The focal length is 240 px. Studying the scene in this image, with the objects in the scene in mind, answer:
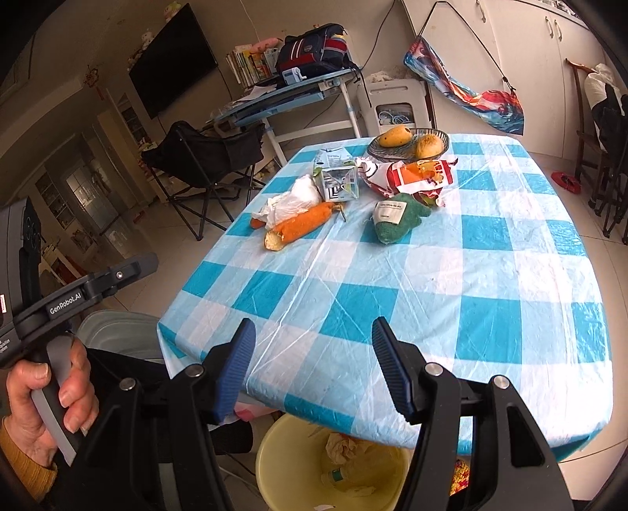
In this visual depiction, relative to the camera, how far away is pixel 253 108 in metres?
1.097

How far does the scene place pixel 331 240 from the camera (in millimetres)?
271

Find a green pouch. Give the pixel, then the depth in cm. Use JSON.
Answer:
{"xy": [396, 218], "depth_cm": 22.4}

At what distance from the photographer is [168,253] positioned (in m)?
1.463

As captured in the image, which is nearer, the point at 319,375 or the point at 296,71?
the point at 319,375

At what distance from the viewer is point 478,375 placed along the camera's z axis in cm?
11.9

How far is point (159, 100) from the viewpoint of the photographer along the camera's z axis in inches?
62.92

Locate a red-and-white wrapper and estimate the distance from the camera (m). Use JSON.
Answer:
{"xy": [415, 176], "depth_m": 0.258}

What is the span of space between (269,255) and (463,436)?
265mm

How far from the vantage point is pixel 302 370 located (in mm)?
171

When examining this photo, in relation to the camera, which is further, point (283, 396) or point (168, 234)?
point (168, 234)

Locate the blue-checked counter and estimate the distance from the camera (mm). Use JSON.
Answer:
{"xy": [431, 283], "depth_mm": 186}

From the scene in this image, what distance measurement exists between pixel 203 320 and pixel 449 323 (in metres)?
0.241

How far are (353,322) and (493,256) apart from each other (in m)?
0.144

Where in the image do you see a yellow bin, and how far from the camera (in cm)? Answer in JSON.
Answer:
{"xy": [290, 464], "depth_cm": 31.3}

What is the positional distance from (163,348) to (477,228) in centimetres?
40.8

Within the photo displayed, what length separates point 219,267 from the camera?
12.03 inches

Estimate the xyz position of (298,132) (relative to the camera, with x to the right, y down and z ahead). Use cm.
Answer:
(-10.1, -84.2, 138.8)

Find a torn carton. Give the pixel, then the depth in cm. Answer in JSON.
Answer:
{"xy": [337, 182], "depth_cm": 27.7}

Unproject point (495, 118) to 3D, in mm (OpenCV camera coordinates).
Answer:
(843, -672, 724)

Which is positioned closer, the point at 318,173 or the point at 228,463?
the point at 318,173

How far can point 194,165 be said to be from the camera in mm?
905

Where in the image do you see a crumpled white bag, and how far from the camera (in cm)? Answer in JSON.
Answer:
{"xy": [289, 203], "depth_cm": 26.8}
